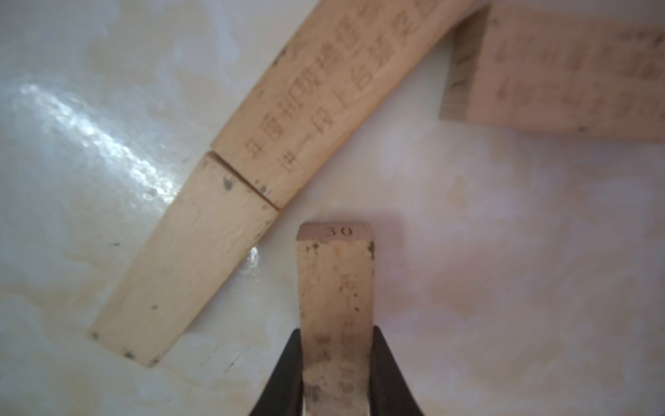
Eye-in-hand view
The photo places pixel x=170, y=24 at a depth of 6.3 cm.
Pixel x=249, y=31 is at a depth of 6.5 cm.
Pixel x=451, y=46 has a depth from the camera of 6.8 cm.
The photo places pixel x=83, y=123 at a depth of 7.0 cm.
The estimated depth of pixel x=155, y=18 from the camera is 6.2 cm.
